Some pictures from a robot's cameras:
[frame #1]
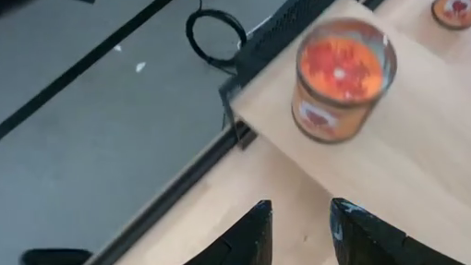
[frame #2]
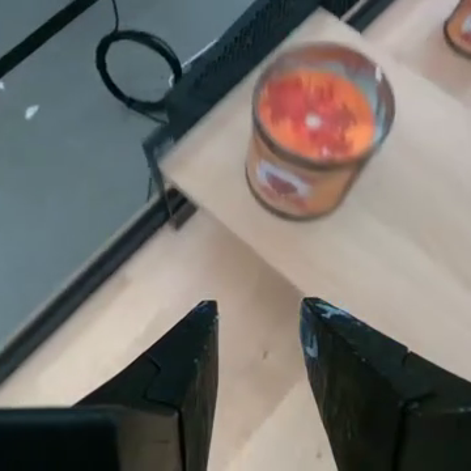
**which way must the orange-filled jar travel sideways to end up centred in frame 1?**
left

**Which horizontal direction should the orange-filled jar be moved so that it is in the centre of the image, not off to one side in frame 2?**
left

